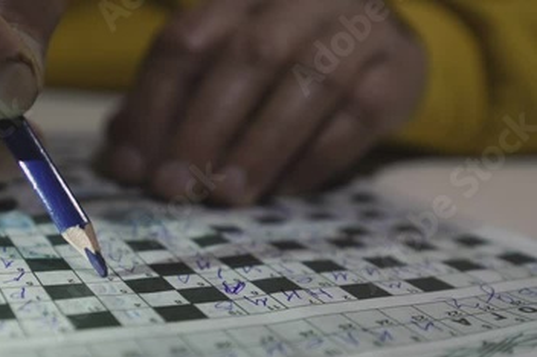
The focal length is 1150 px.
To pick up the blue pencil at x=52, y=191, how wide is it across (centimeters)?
about 0.6 cm

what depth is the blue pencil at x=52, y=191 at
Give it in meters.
about 0.243 m

